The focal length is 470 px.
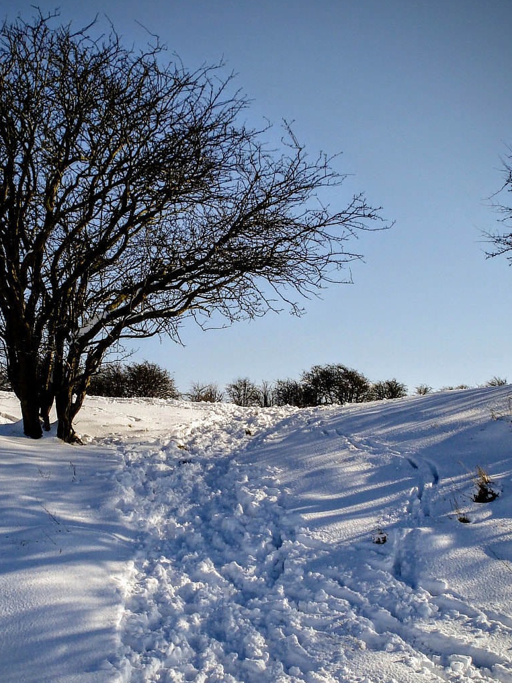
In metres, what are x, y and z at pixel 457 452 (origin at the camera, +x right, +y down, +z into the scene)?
(2.52, 1.44, 6.01)

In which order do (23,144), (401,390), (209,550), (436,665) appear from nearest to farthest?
1. (436,665)
2. (209,550)
3. (23,144)
4. (401,390)

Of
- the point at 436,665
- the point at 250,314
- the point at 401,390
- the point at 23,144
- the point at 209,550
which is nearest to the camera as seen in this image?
the point at 436,665

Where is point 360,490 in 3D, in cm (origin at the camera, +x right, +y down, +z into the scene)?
(120, 176, 537)

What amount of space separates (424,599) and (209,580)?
1.73 metres

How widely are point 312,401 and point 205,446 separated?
17539 mm

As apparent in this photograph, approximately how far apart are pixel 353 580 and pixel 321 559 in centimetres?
39

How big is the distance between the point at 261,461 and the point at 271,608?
316cm

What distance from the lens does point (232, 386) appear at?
91.6ft

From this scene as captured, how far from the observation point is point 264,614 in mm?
3349

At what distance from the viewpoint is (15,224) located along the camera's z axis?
6.96 metres

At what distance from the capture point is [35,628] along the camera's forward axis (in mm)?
2796

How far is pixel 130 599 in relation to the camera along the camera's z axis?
132 inches

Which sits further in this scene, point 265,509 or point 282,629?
point 265,509

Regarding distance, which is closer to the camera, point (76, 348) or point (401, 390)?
point (76, 348)

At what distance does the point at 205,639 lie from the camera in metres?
3.02

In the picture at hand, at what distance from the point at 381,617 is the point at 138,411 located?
317 inches

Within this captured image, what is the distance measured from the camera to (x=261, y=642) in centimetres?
300

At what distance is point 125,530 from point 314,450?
3161 millimetres

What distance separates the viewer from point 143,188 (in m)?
7.17

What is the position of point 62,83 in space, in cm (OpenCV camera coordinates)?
(-273, -353, 689)

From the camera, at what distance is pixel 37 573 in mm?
3328

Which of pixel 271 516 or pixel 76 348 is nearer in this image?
pixel 271 516
